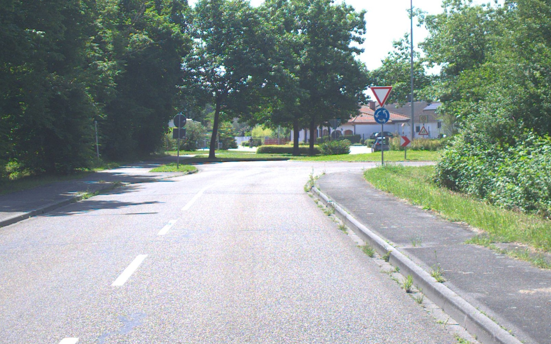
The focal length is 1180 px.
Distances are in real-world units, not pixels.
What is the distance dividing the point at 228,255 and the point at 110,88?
44.2 meters

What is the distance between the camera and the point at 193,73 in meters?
70.0

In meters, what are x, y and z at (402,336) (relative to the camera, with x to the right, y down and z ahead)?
(0.96, 1.24, 8.95)

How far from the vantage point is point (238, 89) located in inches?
2765

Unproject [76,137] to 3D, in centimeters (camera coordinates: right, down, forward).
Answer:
(-802, -140, 4760)

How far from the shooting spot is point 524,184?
28970 millimetres

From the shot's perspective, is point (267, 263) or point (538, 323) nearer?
point (538, 323)

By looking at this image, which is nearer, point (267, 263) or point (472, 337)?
point (472, 337)

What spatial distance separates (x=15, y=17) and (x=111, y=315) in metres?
25.3

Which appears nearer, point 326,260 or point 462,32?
point 326,260

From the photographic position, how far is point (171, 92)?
67.1 meters

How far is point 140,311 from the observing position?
1022cm

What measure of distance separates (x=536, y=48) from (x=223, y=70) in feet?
128

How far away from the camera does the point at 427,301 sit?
10.8m

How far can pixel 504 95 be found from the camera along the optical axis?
34050 mm

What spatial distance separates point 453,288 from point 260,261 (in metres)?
3.74

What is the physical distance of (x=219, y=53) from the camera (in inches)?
2754

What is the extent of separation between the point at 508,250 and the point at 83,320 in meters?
6.09

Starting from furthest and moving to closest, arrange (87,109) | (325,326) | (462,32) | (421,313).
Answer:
1. (462,32)
2. (87,109)
3. (421,313)
4. (325,326)

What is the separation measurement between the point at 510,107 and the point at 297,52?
124 feet

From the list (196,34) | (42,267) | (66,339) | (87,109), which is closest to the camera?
(66,339)

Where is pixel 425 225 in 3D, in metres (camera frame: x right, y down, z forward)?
(2.28, 0.81, 17.98)

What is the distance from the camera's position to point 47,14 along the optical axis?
35.1m
